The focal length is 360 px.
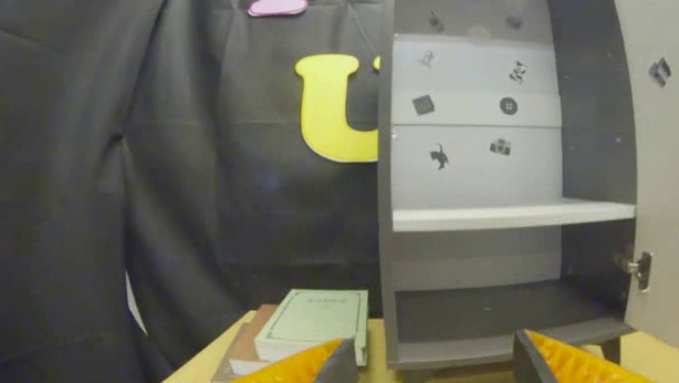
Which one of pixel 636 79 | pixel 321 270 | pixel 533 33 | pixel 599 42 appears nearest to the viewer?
pixel 636 79

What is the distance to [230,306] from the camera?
90.2 cm

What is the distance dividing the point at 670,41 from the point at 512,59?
0.411 m

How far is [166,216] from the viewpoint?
894 mm

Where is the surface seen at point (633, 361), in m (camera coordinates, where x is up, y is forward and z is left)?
(-0.389, 0.413, -0.504)

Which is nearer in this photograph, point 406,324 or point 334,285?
point 406,324

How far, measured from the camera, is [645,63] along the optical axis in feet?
1.022

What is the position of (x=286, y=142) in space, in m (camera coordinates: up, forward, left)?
(0.137, 0.881, 0.136)

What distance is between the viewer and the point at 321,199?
0.874 m

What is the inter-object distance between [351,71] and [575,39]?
1.821 ft

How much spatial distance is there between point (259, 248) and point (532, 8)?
3.108 feet

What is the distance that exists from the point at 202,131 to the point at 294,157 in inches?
10.83

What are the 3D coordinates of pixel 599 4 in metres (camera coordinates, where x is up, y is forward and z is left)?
(0.365, 0.397, -0.421)

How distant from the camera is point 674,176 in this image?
284mm

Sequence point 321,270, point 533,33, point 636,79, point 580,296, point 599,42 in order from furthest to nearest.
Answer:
point 321,270, point 533,33, point 580,296, point 599,42, point 636,79

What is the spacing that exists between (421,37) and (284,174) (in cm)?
48.9

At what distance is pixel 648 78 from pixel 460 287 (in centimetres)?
56.2

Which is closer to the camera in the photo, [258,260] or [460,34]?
[460,34]

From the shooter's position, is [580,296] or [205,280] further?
[205,280]

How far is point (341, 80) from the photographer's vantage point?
0.870 meters

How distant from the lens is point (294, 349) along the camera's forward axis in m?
0.498

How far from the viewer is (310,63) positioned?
881 mm

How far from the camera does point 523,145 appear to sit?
2.123 ft
